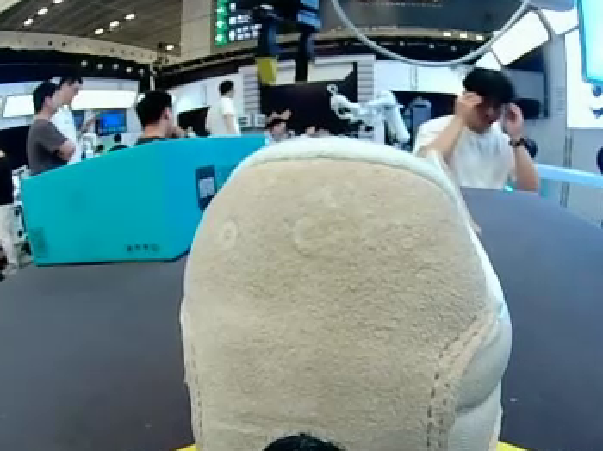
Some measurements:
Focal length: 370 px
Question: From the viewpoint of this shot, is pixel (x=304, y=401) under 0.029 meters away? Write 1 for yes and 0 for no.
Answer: 0

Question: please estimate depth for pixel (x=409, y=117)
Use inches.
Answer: 136.9 inches

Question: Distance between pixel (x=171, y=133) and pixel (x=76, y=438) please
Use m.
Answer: 1.898 meters

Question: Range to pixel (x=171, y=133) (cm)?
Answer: 184.0 centimeters

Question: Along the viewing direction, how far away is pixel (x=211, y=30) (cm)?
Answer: 687.8 centimeters

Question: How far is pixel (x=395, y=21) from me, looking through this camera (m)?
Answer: 5.611 meters

